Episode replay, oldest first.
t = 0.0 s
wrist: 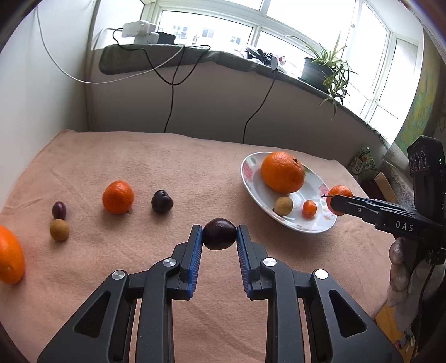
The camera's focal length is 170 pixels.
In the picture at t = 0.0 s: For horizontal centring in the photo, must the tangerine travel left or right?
Right
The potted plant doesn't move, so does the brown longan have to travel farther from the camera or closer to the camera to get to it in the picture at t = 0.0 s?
Farther
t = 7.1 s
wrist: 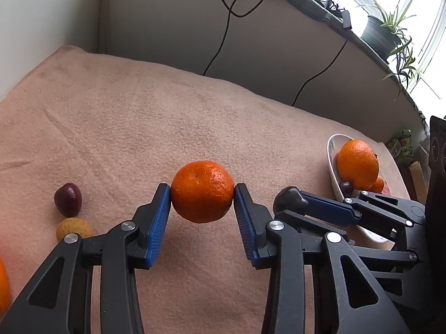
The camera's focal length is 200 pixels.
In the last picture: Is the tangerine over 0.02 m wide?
Yes
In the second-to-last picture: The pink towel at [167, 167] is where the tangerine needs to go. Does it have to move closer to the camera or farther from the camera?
Farther
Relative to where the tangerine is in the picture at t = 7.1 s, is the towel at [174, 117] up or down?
Up
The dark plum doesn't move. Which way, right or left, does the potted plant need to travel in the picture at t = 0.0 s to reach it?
Left
